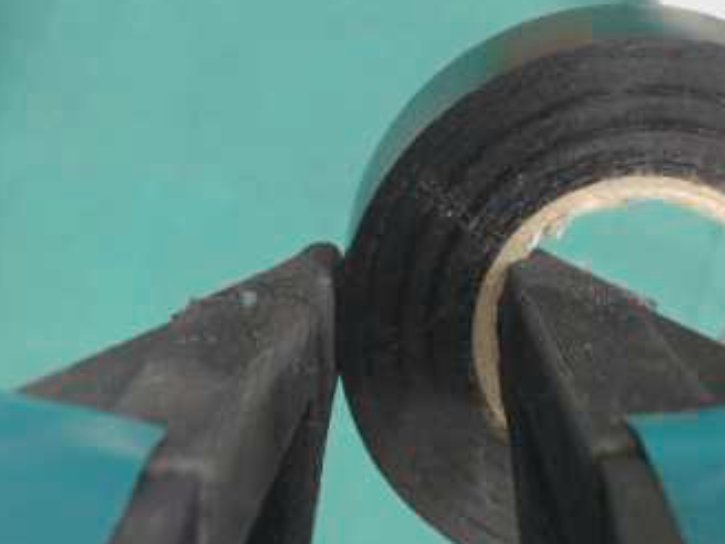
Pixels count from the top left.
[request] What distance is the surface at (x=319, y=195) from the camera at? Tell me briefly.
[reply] Close to 350 mm.
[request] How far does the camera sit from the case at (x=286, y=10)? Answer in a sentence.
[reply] I'd need a view that shows the case, and this one doesn't.
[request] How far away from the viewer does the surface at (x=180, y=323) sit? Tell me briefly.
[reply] Roughly 127 mm from the viewpoint.
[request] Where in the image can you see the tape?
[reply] (x=681, y=178)
